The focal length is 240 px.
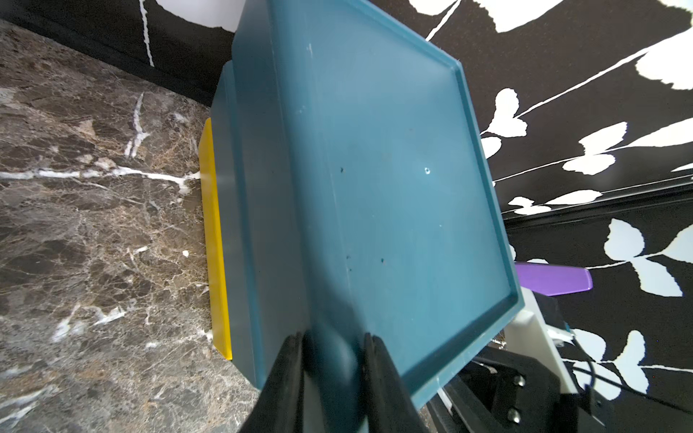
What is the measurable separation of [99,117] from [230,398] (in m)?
0.295

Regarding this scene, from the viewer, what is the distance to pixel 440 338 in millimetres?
126

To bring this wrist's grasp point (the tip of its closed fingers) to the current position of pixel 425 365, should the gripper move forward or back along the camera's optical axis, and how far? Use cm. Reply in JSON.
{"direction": "forward", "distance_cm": 1.9}

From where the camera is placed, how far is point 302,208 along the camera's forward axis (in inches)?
3.57

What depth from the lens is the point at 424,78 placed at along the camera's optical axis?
175 millimetres

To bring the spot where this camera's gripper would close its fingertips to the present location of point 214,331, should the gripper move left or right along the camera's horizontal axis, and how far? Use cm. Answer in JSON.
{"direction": "left", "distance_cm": 12.4}

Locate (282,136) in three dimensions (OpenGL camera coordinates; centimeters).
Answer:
(-2.3, 2.8, -10.0)

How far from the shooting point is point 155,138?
0.262 meters

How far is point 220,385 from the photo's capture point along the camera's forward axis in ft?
0.817

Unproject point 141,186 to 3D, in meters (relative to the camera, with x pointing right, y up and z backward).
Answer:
(-0.201, 0.022, -0.247)

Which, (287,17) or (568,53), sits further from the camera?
(568,53)

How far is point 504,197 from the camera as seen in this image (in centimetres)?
60.2

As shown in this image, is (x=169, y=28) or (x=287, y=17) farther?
(x=169, y=28)

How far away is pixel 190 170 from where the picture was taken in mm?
276

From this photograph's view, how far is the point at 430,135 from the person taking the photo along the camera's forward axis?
164 millimetres

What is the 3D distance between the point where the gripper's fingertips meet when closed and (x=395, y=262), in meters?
0.044

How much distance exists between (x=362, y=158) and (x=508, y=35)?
246 mm

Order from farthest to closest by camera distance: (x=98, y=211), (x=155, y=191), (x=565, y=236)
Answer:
(x=565, y=236), (x=155, y=191), (x=98, y=211)

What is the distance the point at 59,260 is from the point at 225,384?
0.592 ft

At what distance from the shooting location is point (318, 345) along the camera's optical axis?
0.083m

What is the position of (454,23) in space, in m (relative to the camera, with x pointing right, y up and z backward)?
(0.111, 0.170, -0.236)

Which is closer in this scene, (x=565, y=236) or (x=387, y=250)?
(x=387, y=250)

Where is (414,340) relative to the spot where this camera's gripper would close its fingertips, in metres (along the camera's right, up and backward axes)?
(0.034, -0.007, -0.018)

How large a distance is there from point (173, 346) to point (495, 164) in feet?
1.816

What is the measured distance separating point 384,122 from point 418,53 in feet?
0.262

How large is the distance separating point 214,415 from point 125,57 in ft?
1.194

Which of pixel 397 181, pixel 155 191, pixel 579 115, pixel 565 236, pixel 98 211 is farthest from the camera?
pixel 565 236
